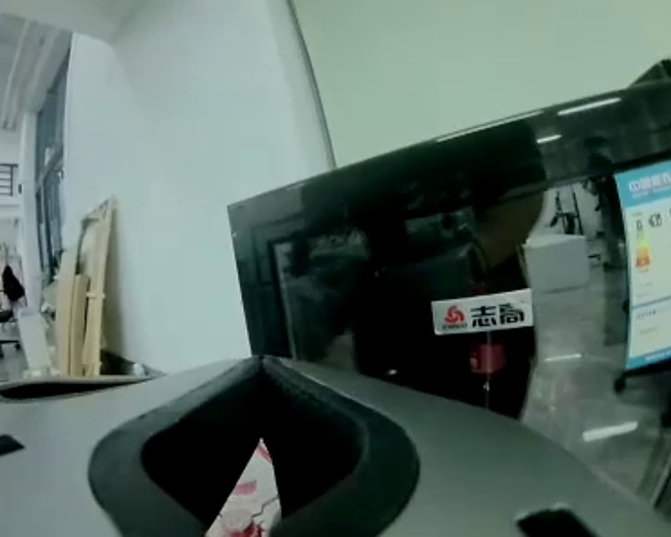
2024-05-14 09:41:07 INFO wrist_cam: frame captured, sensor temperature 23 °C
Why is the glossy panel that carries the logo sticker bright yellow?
The glossy panel isn't yellow; it's black.
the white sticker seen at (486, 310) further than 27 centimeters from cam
No
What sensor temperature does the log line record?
The log line records a sensor temperature of 23 °C.
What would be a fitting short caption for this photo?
Gripper facing a glossy black appliance
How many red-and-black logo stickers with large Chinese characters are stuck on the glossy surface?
Just one
